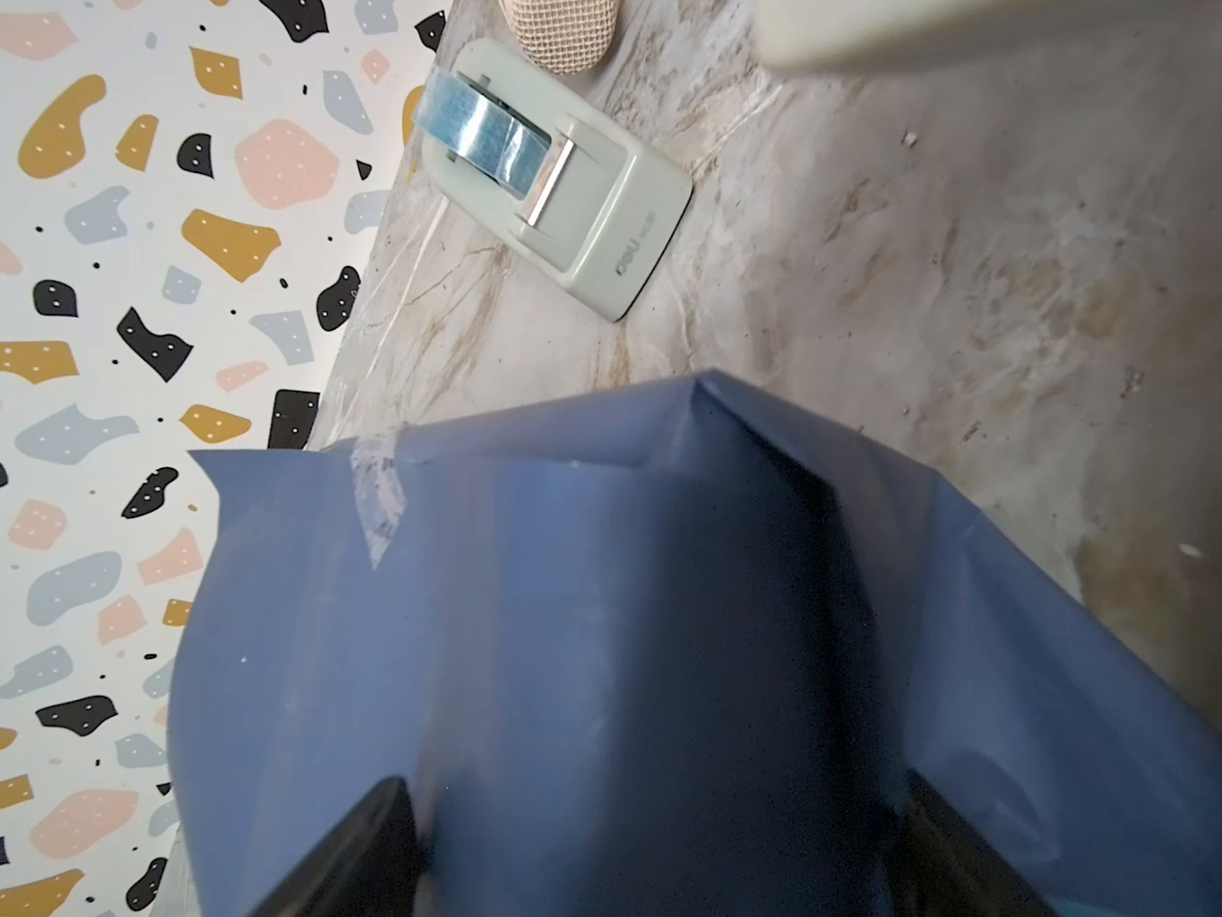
depth to the grey tape dispenser = 20.2 cm.
longest extent of the grey tape dispenser = 10.0 cm.
the grey tape dispenser aperture needed = 5.0 cm.
